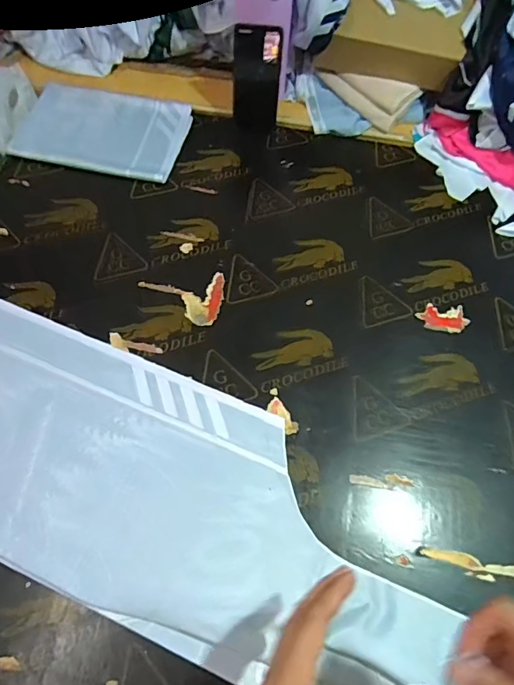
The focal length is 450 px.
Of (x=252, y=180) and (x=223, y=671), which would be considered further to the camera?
(x=252, y=180)

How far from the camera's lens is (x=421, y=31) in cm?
73.6

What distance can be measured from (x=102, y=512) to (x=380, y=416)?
350 millimetres

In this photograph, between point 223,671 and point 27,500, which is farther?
point 27,500

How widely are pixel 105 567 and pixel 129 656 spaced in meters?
0.086

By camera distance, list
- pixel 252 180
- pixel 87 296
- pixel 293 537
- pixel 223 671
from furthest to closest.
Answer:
pixel 252 180 > pixel 87 296 > pixel 293 537 > pixel 223 671

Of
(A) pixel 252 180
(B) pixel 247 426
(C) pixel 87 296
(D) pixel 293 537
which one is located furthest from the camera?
(A) pixel 252 180

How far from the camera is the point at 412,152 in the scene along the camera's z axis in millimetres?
798

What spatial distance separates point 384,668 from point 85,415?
1.404ft

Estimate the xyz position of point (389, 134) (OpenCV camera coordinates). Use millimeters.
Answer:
(240, -376, 810)

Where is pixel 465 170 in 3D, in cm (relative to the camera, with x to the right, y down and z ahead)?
(36.3, -30.0, 78.1)

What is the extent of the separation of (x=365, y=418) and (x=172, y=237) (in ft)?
1.288

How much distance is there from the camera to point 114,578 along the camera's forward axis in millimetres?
470

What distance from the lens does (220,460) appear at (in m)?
0.537

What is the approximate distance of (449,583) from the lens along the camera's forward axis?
1.583ft

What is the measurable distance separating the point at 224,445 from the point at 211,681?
9.10 inches

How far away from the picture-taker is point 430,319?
0.643m

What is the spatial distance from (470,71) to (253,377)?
0.602 m

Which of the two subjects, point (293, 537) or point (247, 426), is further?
point (247, 426)

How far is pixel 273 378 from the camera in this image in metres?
0.589

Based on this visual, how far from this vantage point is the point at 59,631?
44.8 centimetres

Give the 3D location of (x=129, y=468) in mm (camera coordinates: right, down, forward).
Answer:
(-151, 149, 530)

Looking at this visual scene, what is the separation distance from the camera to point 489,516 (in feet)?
1.709
